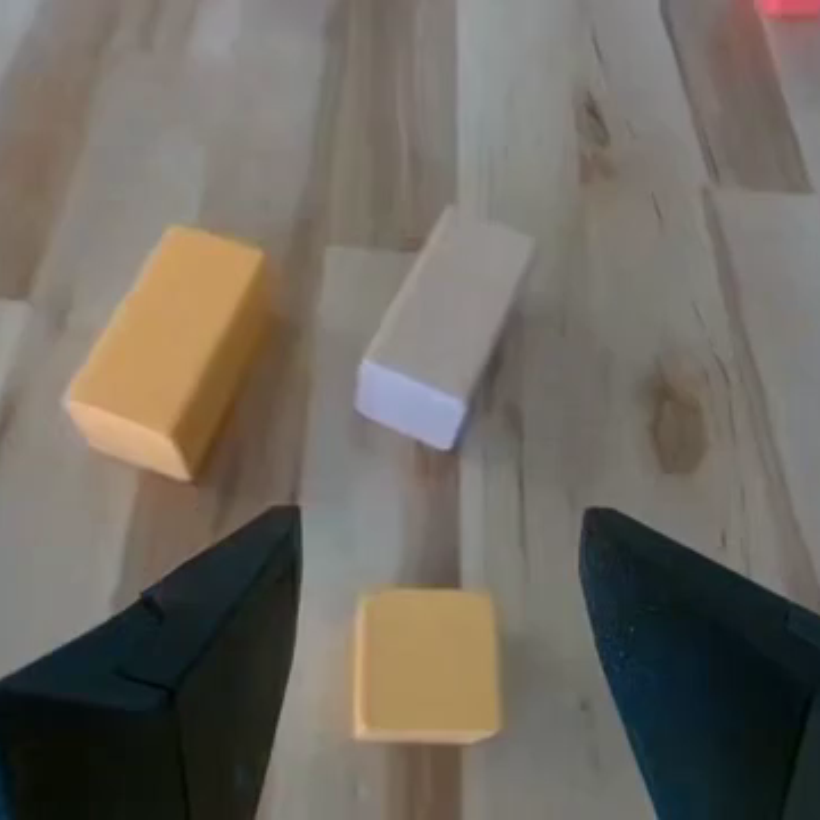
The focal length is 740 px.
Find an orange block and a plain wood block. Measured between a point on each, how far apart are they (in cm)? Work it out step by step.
Orange block: pixel (156, 386), depth: about 18.1 cm
Plain wood block: pixel (429, 354), depth: about 19.1 cm
Offset across the image: about 6.8 cm
Depth offset = 19.1 - 18.1 = 1.0 cm
Straight-line distance = sqrt(offset across the image^2 + depth offset^2) = sqrt(6.8^2 + 1.0^2) = 6.9 cm
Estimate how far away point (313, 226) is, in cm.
24.6
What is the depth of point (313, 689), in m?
0.180
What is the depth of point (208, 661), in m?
0.063
